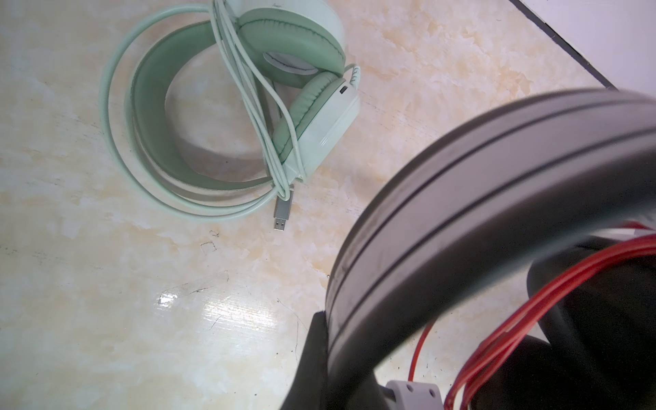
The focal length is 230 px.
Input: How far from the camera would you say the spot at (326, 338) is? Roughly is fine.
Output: 8 centimetres.
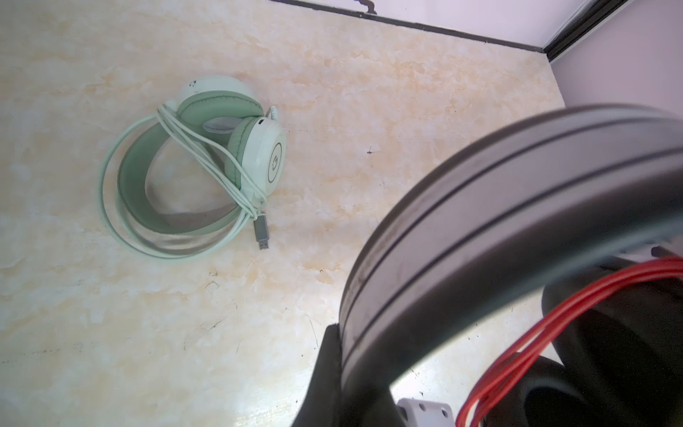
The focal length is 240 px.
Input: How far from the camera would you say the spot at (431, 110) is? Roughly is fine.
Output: 49 centimetres.
